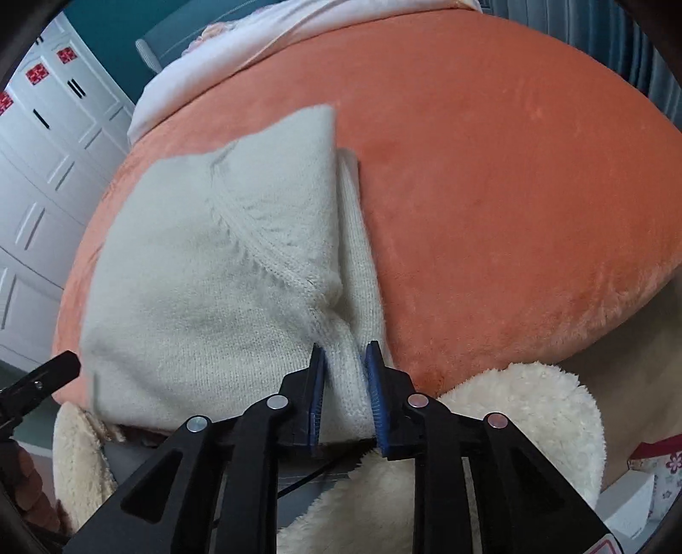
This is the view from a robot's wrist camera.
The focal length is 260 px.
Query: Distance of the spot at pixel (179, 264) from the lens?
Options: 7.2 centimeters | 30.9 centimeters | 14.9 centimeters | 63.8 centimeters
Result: 14.9 centimeters
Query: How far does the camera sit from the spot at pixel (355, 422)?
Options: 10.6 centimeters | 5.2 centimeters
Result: 10.6 centimeters
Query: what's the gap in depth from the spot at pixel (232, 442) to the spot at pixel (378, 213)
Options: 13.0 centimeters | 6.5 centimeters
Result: 13.0 centimeters
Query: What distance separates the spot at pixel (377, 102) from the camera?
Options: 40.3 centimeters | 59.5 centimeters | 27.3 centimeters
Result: 27.3 centimeters
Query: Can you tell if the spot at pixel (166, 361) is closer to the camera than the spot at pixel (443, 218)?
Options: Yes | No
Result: Yes
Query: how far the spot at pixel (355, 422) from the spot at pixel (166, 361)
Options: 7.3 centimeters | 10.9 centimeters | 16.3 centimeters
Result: 10.9 centimeters
